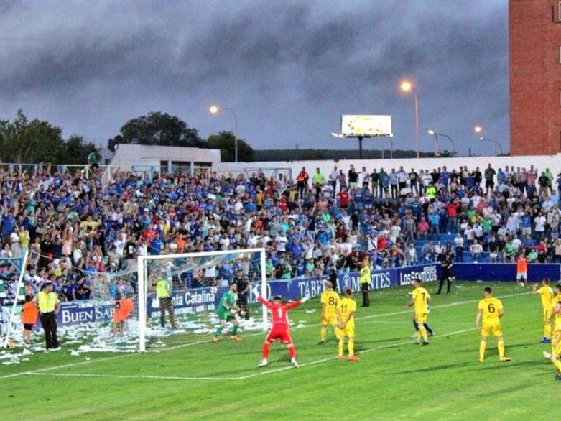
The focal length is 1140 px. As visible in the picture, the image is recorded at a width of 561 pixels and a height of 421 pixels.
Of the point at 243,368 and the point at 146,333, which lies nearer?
the point at 243,368

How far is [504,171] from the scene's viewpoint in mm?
70372

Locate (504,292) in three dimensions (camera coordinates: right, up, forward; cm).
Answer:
(1029, -374, 5220)

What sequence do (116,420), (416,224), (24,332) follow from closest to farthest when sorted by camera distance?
1. (116,420)
2. (24,332)
3. (416,224)

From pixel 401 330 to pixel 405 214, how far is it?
2828 centimetres

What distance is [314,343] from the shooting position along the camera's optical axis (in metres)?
33.1

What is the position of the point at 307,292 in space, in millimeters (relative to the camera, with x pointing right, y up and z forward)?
(1173, -3533, 49114)

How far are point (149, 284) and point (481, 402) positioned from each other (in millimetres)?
17321

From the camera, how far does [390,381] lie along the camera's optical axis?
25.1 meters

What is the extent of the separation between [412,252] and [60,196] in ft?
65.0

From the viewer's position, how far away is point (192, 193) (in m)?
57.6

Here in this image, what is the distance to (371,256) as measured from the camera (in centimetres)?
5682

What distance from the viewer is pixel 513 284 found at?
56.5m

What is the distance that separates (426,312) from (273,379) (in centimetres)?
695

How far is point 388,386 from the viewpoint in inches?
960

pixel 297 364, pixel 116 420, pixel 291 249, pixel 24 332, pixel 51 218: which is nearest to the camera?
pixel 116 420

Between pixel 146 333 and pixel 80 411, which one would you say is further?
pixel 146 333

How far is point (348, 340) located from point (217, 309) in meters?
5.00

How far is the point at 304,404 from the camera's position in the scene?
22.4 metres

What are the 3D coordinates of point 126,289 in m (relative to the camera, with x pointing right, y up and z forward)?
(-5.12, -2.65, 38.36)

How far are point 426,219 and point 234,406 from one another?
43.6 meters

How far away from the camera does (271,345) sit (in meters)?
32.7

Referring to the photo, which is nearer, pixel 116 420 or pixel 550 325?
pixel 116 420
